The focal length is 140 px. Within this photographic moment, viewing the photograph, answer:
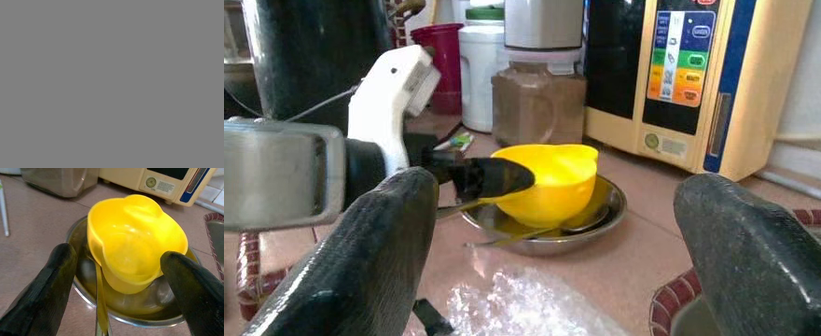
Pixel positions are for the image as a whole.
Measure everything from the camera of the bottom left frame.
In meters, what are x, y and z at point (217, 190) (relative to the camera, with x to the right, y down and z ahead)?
(0.300, -0.175, 0.400)

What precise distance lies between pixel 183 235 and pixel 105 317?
4.88 inches

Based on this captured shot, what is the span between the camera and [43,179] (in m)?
0.23

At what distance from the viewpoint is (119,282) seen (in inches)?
4.81

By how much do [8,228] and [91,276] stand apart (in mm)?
133

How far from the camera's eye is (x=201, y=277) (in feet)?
0.22

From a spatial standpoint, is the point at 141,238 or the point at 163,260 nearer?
the point at 163,260

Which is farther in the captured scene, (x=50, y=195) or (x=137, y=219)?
(x=50, y=195)

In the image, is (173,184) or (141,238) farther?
(173,184)

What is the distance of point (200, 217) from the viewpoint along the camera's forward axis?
33.5 cm

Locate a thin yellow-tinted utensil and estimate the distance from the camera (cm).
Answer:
[101, 308], 9.7 cm

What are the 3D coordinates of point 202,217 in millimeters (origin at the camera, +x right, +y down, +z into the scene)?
(217, -82, 337)

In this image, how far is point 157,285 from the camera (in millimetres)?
166

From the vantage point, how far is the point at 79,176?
0.23 m

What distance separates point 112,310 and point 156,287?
0.241 feet

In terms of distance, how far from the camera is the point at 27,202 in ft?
0.75

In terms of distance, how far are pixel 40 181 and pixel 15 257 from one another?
14.7 cm

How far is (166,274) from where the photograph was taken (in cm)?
9.9
